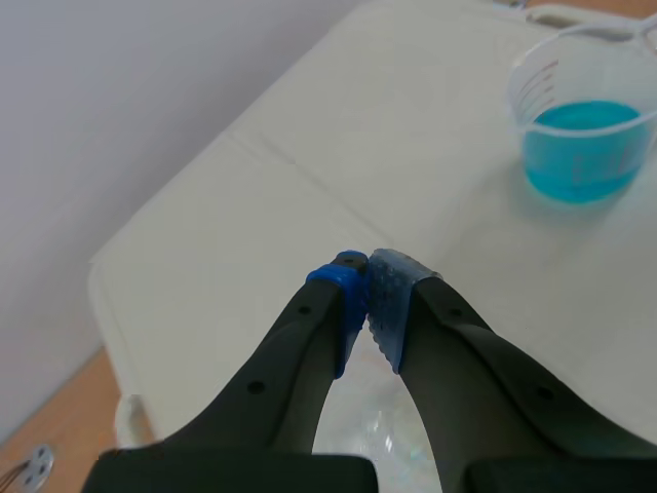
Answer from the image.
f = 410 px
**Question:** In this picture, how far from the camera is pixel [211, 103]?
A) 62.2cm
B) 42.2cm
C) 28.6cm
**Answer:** A

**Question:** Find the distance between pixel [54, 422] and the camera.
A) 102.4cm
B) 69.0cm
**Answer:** B

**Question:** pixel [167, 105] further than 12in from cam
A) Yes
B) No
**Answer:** A

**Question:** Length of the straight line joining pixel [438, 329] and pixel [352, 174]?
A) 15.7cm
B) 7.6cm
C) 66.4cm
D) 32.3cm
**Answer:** D

